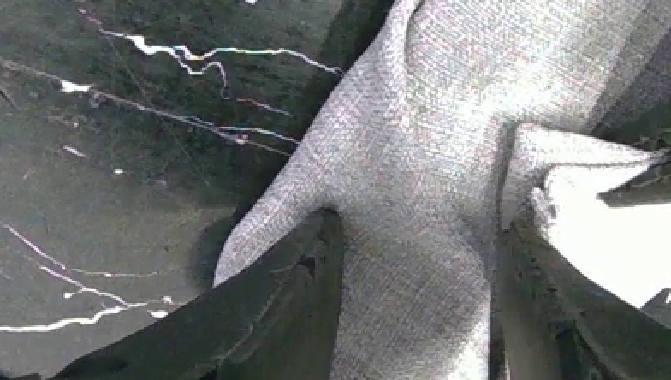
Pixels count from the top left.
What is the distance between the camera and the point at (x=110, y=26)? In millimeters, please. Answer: 128 millimeters.
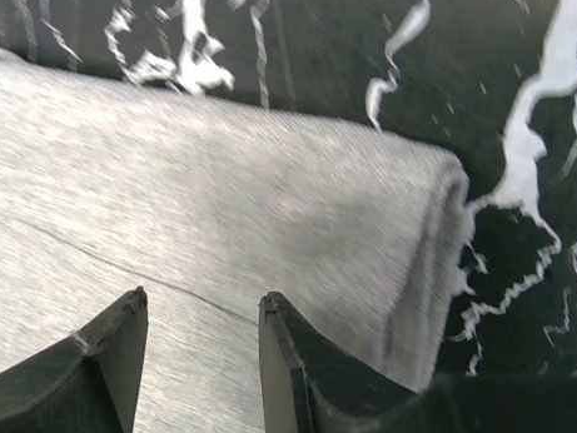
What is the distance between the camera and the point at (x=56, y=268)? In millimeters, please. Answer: 217 millimeters.
